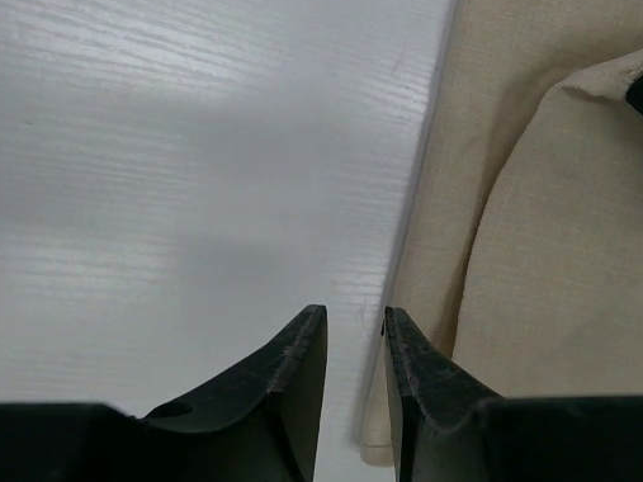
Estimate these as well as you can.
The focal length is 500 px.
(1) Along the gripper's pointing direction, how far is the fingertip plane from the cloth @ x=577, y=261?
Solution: Roughly 8.1 centimeters ahead of the tips.
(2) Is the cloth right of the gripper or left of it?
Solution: Pretty sure it's right.
